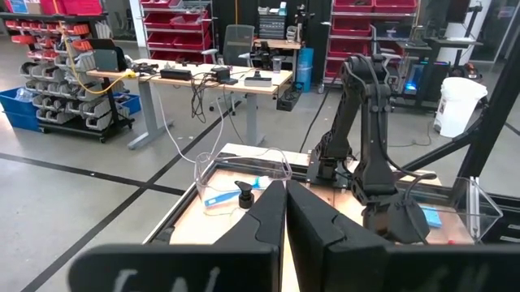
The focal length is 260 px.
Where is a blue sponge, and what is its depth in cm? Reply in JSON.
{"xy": [434, 213], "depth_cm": 70.3}
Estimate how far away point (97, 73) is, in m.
2.379
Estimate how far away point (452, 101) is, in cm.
299.8
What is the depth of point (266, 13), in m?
4.491
